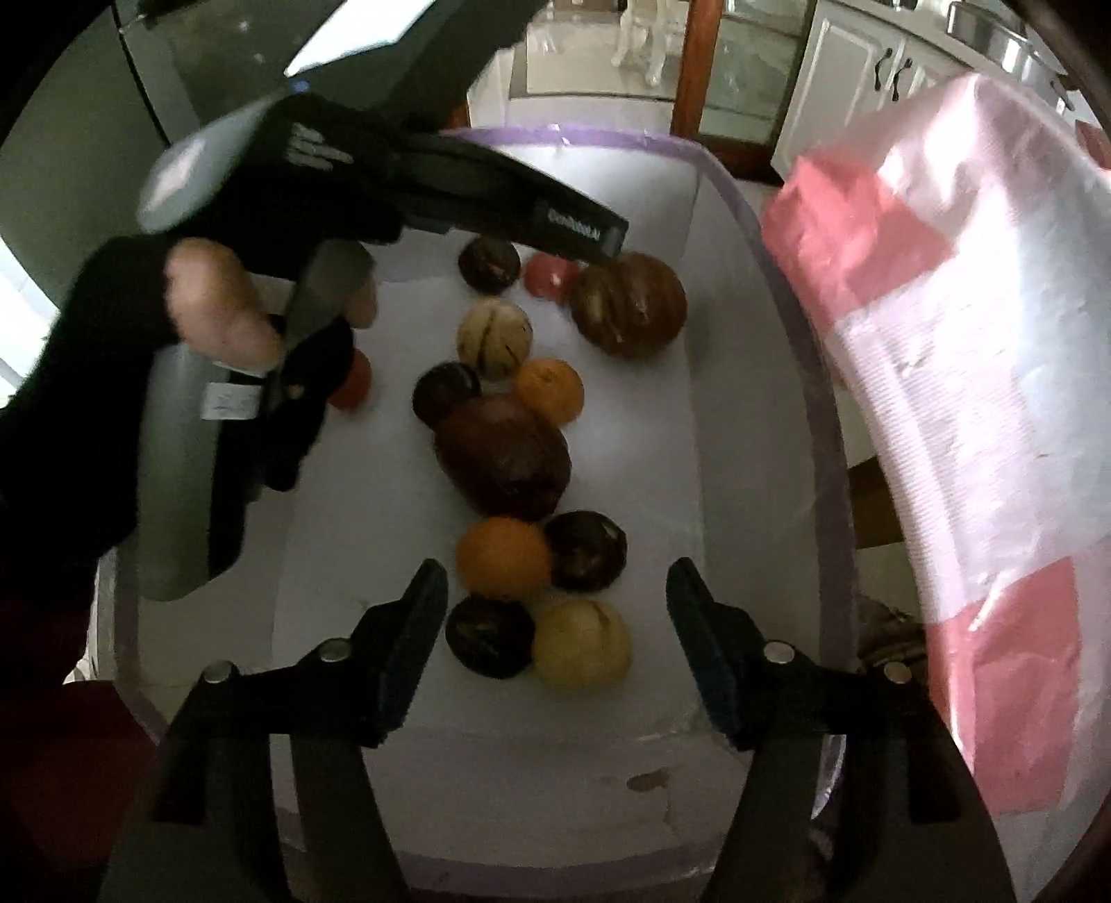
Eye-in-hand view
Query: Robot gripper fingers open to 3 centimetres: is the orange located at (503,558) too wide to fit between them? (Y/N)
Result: Y.
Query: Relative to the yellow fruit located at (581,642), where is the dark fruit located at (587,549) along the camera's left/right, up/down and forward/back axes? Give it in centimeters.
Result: 0.4 right / 3.5 up / 2.6 forward
